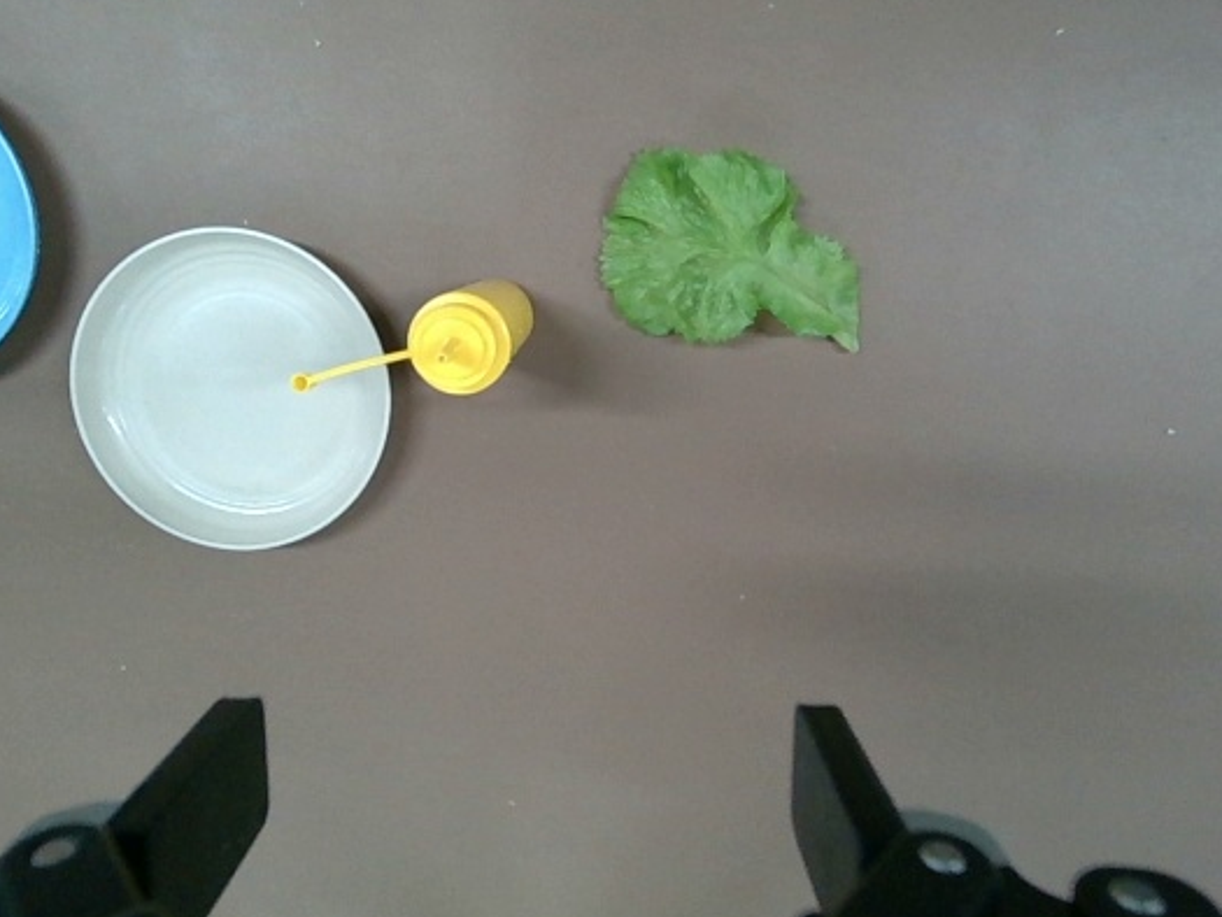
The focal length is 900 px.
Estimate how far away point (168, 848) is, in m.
0.116
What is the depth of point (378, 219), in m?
0.547
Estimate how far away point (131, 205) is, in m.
0.550
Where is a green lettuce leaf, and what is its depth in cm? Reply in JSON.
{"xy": [725, 250], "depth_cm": 52.8}
